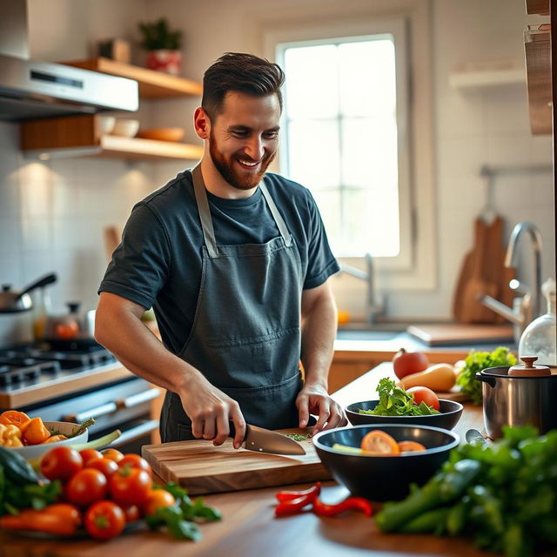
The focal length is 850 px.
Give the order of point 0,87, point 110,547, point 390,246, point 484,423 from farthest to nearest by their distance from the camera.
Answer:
point 390,246 > point 0,87 > point 484,423 > point 110,547

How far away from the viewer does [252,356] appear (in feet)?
6.78

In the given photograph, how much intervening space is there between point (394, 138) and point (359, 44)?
1.61 ft

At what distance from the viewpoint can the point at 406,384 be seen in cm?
225

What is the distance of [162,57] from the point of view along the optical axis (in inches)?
168

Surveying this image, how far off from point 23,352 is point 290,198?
166 cm

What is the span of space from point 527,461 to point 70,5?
3.42 meters

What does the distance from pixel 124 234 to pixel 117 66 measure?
193 cm

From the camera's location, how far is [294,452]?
1575 millimetres

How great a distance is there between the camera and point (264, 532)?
4.09ft

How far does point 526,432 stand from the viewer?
3.91 ft

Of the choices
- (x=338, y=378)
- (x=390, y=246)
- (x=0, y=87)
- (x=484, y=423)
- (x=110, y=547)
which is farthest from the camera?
(x=390, y=246)

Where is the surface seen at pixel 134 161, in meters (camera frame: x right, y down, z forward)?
(-0.75, -0.61, 4.43)

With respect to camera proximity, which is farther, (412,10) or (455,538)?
(412,10)

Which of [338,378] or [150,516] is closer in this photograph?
[150,516]

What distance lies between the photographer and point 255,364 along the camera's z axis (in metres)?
2.08

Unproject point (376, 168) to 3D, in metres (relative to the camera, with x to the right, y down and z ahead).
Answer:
(0.49, -0.55, 4.21)

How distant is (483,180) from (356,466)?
9.41 feet

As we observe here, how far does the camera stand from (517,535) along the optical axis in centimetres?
108

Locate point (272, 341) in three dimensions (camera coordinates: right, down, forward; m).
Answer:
(-0.01, 0.16, 2.11)

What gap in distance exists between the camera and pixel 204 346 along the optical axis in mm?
2016

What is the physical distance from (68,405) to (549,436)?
2.22 meters

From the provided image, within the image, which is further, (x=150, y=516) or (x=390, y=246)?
(x=390, y=246)
